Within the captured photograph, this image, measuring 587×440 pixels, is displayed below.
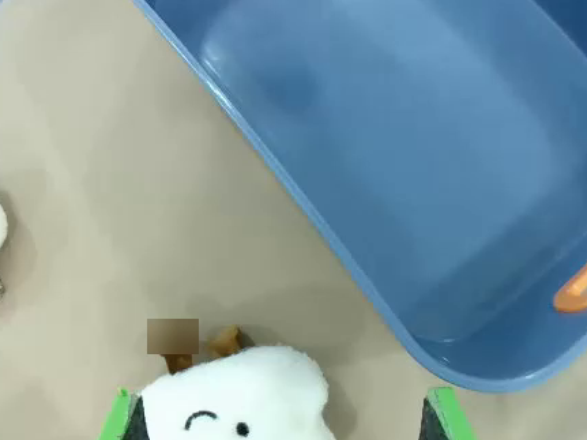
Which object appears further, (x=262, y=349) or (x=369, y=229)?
(x=369, y=229)

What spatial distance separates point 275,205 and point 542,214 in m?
0.143

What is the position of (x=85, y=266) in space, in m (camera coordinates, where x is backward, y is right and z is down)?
(-0.261, -0.118, 0.024)

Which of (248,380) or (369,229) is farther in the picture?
(369,229)

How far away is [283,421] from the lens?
0.196 m

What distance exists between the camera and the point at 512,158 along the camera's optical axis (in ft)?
0.810

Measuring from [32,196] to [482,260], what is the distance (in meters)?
0.262

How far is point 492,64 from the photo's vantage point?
259 millimetres

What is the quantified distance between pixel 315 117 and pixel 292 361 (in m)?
0.129

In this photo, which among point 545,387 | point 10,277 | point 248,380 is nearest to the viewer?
point 248,380

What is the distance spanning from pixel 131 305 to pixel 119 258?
0.091 ft

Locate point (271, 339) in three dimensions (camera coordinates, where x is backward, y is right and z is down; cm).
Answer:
(-24.3, -1.1, 6.1)

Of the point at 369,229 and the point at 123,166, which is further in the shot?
the point at 123,166

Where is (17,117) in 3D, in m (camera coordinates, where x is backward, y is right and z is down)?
(-0.289, -0.182, -0.073)

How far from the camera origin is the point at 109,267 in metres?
0.259

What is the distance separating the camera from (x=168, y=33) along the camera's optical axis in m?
0.177

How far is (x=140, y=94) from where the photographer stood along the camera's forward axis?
0.281 meters

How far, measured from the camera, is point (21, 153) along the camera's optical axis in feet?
0.926

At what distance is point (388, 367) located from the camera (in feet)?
0.772

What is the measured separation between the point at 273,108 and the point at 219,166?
43mm

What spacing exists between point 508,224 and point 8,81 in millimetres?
330

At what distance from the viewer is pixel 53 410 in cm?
24.4

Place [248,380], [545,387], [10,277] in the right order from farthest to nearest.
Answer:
[10,277] > [545,387] > [248,380]
